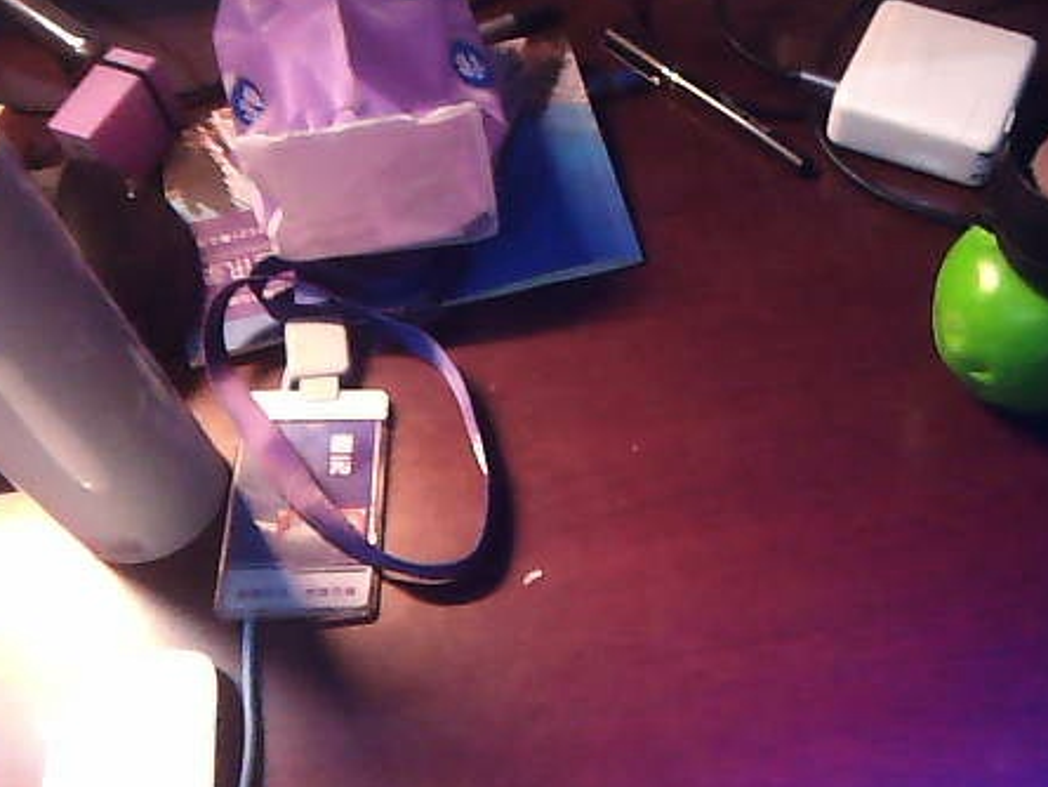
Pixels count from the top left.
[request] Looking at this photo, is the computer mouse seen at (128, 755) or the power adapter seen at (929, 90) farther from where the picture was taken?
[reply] The power adapter.
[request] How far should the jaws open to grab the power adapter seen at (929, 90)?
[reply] ~8.0 centimetres.
